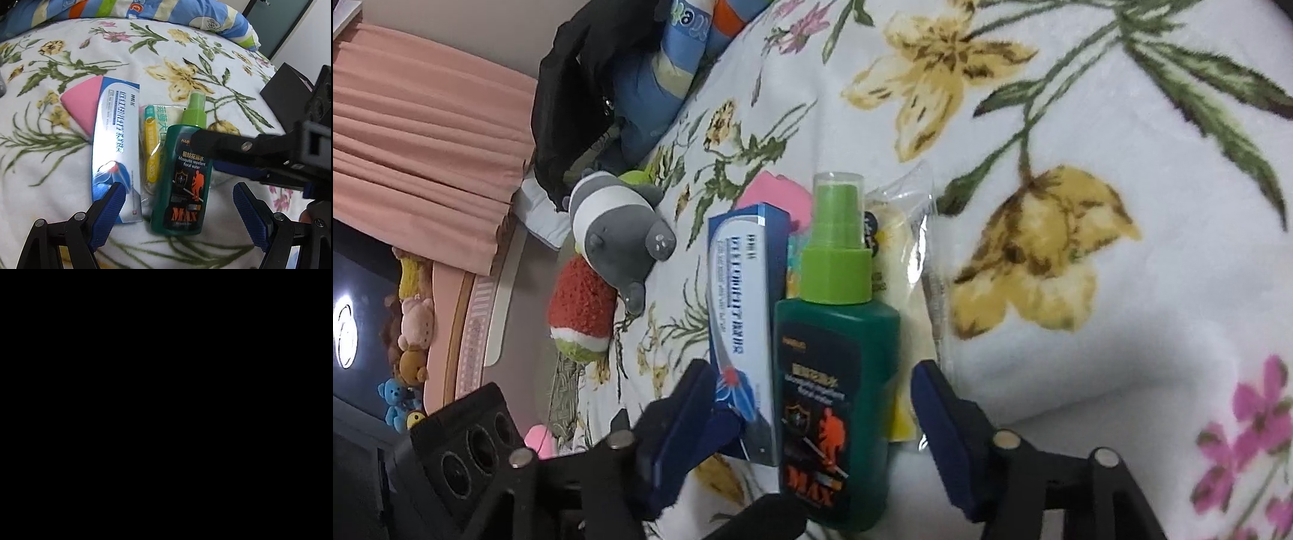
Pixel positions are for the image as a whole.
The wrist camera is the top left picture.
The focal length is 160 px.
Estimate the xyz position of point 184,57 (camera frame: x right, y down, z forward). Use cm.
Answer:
(4.1, -17.6, 33.0)

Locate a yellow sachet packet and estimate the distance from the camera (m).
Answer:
[152,143], 0.153 m

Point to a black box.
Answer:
(286, 94)

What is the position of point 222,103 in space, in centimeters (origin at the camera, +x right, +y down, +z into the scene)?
(9.9, -5.6, 26.2)

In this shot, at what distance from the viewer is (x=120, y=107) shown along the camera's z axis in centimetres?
14.7

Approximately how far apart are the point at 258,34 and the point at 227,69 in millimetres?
1516

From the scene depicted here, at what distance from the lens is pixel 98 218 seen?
73 millimetres

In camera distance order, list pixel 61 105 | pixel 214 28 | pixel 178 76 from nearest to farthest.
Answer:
pixel 61 105
pixel 178 76
pixel 214 28

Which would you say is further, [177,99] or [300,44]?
[300,44]

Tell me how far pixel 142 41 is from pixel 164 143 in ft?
0.98

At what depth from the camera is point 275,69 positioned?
21.94 inches

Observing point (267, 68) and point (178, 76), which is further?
point (267, 68)

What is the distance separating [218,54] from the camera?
0.41m

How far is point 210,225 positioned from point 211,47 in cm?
48.5

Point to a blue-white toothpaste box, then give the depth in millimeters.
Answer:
[118, 145], 131 millimeters

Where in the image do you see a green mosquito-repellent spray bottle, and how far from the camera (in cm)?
(185,171), 13.3 cm

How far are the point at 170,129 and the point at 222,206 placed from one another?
4.15 inches

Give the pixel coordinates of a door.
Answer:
(289, 4)

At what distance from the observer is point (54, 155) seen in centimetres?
13.7

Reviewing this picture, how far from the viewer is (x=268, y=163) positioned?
7.1 cm

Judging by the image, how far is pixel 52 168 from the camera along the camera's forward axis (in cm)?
12.9

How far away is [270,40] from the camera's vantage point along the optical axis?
131.7 centimetres
